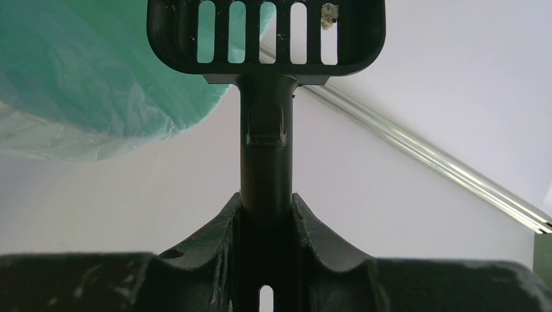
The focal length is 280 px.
| the bin at (97,71) depth from viewpoint | 11.0 centimeters |
| measured depth of the scoop at (265,162) | 11.7 centimeters |
| viewer distance to the spot at (55,105) | 8.0 centimeters |
| the spot at (77,198) depth value | 43.9 centimeters |
| the spot at (478,78)/the spot at (8,171) closer to camera | The spot at (8,171) |
| closer one (the spot at (172,238), the spot at (532,232)) | The spot at (172,238) |
| the spot at (524,193) distance from lens | 64.6 centimeters |
| line length the scoop at (265,162) to the bin at (97,71) | 7.6 centimeters |
